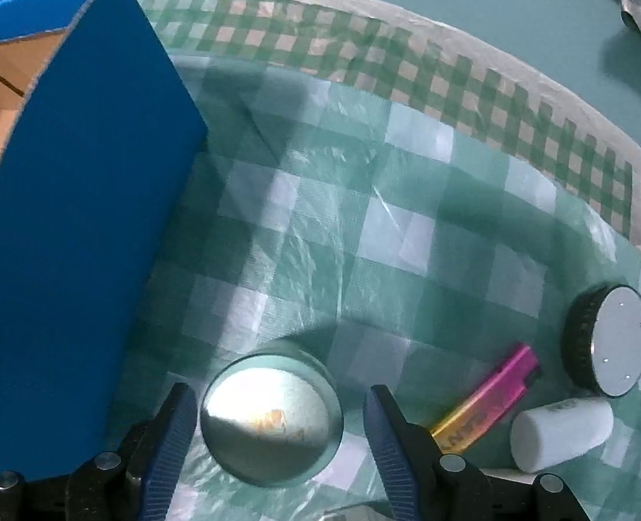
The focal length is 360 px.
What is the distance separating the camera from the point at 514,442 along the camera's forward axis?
148 millimetres

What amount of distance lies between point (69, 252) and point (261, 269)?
86 mm

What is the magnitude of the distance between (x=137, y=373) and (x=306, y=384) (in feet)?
0.331

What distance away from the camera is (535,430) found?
0.132 m

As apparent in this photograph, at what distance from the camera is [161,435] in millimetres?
78

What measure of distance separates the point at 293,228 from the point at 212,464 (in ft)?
0.393

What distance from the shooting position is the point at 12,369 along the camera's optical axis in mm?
72

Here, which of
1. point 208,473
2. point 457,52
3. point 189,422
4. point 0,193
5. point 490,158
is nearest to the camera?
point 0,193

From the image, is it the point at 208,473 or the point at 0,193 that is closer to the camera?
the point at 0,193

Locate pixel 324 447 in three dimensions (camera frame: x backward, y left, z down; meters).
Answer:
(-0.099, -0.002, 0.057)

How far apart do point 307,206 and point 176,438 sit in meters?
0.115

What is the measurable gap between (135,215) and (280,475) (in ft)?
0.364

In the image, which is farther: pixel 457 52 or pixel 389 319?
pixel 457 52

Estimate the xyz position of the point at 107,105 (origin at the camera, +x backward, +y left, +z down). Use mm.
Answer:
(-88, 62, -50)

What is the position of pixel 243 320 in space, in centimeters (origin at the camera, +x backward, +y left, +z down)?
(-15.7, 3.5, 2.7)

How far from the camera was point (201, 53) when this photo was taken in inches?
6.94

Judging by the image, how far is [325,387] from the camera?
0.332 ft

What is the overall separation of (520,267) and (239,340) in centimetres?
14.5

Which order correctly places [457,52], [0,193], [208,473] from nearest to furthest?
[0,193], [208,473], [457,52]

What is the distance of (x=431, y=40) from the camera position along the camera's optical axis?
535 mm

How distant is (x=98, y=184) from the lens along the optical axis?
0.098m

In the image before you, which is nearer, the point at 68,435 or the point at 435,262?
the point at 68,435

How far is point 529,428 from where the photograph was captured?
0.137 meters
